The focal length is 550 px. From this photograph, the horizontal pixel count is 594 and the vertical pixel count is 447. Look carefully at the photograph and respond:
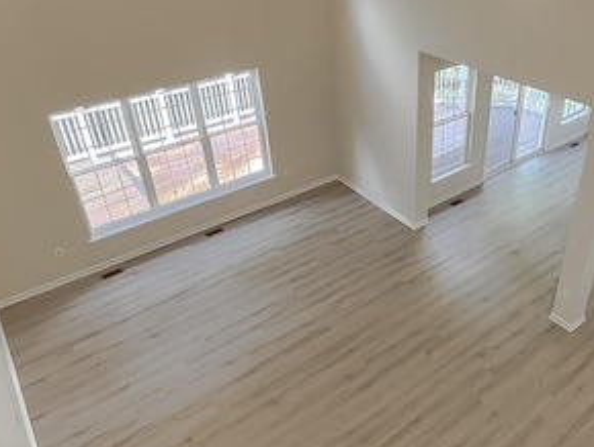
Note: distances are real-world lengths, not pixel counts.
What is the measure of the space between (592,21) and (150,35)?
14.4ft

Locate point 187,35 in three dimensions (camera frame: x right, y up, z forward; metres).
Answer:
(-1.12, 2.06, 6.19)

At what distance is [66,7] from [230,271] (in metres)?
3.12

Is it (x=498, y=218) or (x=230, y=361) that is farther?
(x=498, y=218)

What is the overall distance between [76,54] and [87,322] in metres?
2.69

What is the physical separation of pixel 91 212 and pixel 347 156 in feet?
10.5

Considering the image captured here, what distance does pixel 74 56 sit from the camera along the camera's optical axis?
577 cm

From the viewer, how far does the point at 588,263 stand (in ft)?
15.5

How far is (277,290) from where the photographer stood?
6249mm

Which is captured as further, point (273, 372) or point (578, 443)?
point (273, 372)

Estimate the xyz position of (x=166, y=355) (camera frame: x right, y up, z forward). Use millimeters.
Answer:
(-1161, -1239, 5685)

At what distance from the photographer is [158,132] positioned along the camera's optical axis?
668cm

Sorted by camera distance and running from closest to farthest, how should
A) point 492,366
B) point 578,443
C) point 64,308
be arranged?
1. point 578,443
2. point 492,366
3. point 64,308

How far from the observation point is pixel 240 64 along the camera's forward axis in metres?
6.57

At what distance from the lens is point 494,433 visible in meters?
4.46

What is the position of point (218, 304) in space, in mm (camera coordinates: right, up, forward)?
(-761, -838, 6194)

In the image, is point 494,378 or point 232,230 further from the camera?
point 232,230

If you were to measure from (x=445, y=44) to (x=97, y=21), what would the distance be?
3.42 metres

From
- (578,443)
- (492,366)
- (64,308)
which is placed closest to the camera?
(578,443)

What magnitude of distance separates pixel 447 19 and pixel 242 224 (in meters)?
3.71

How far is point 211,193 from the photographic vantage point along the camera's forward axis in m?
7.24

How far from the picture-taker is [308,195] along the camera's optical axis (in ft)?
25.4

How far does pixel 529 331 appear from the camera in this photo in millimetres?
5257
